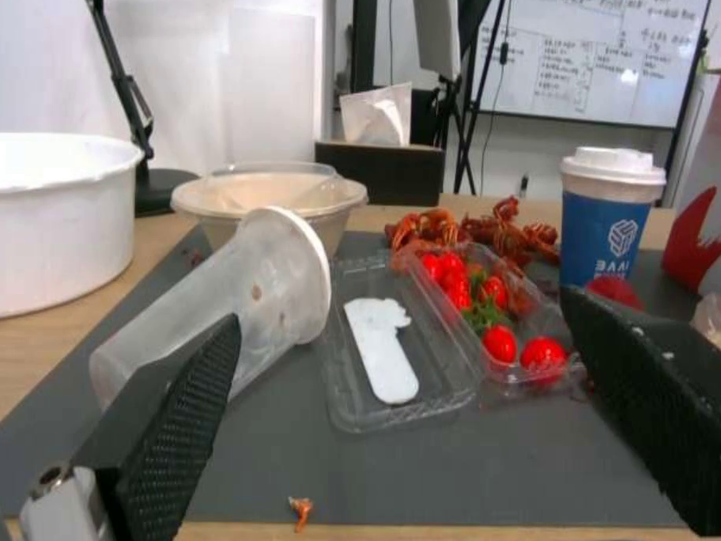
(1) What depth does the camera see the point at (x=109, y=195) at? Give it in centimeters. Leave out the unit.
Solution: 36.1
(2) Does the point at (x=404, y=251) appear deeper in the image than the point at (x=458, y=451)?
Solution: Yes
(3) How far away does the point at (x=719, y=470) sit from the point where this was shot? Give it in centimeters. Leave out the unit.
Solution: 6.6
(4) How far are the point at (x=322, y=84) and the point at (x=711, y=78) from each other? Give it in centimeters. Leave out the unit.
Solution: 305.3
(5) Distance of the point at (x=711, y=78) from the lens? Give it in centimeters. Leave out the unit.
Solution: 249.9
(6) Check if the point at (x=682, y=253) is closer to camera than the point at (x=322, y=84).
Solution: Yes
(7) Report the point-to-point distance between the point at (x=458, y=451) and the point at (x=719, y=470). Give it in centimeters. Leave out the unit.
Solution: 18.2
